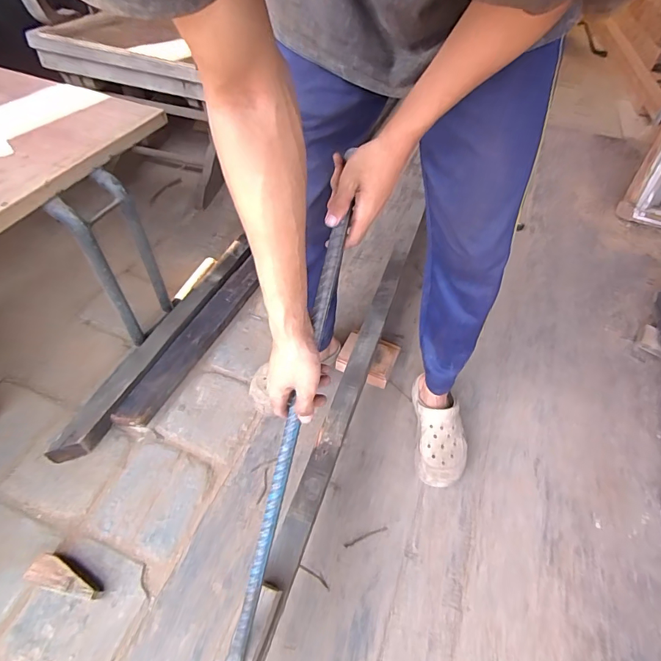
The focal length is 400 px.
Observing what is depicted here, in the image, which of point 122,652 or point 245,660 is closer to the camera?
point 245,660

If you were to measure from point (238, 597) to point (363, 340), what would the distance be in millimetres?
573

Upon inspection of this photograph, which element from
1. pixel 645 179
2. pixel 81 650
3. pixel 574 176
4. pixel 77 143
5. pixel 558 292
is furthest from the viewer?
pixel 574 176

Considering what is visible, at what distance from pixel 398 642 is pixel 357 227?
0.728m

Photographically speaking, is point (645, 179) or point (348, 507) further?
point (645, 179)

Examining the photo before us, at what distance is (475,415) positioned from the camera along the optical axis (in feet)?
3.275

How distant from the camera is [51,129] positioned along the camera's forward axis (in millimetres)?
832

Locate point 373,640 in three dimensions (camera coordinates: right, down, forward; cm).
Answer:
(7.9, 54.7, 73.2)

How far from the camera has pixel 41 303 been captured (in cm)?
114.5

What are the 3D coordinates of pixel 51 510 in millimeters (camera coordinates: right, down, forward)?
(-550, 354, 844)

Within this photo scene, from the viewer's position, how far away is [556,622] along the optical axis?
748mm

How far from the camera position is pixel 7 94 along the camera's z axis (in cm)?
98.1

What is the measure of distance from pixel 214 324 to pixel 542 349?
927 mm

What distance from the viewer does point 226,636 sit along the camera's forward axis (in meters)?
0.735

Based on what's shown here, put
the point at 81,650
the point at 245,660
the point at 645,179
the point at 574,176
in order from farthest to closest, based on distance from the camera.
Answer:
the point at 574,176 → the point at 645,179 → the point at 81,650 → the point at 245,660

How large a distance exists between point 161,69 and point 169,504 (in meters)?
1.154

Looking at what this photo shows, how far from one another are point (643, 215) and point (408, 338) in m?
1.088

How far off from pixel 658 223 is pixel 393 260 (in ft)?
3.604

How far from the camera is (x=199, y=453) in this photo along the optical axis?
92.2cm

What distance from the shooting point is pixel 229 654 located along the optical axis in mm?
559

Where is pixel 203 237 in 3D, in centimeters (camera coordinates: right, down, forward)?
(-41.6, -31.3, 134.4)

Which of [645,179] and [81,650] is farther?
[645,179]

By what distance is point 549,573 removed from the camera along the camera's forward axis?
0.796 metres
